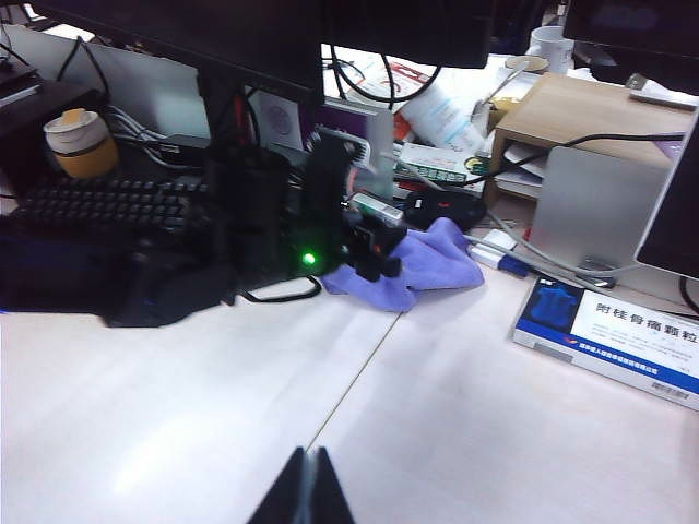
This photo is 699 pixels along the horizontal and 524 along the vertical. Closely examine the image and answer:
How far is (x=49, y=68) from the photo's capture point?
2.893ft

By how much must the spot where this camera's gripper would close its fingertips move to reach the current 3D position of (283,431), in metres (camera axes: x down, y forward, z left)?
(0.130, 0.389, 0.061)

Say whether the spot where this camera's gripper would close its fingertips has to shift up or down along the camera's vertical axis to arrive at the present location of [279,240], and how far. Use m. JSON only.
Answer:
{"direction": "up", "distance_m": 0.053}

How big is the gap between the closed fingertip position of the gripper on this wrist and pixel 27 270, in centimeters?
26.9

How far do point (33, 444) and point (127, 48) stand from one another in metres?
0.64

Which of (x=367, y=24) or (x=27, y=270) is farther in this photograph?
(x=367, y=24)

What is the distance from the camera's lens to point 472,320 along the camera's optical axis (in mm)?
579

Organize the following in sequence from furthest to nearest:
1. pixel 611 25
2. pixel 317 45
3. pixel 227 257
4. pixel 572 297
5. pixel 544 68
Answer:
pixel 544 68
pixel 611 25
pixel 572 297
pixel 317 45
pixel 227 257

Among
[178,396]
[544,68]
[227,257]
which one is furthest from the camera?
[544,68]

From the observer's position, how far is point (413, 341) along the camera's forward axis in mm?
561

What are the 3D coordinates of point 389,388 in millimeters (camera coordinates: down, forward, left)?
(133, 516, -35)

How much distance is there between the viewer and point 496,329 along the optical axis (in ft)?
1.86

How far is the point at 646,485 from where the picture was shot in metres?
0.43

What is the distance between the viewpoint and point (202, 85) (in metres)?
0.66

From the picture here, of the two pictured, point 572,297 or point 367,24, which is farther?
point 367,24

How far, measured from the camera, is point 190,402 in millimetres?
515

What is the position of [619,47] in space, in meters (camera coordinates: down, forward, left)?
(-0.282, 0.659, -0.349)

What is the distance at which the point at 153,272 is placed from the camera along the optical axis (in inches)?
13.12

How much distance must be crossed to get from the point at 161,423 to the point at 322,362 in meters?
0.17

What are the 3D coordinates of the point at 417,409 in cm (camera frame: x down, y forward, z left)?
(14.9, 49.5, -6.2)

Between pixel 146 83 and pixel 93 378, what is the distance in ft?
1.74

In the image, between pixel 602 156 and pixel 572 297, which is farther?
pixel 572 297

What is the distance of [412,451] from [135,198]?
515 mm

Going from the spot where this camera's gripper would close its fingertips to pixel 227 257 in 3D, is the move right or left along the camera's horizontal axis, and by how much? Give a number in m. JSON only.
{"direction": "left", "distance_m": 0.087}

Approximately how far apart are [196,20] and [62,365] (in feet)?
1.30

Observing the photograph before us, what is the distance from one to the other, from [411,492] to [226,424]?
0.623 feet

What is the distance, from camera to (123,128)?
0.90 meters
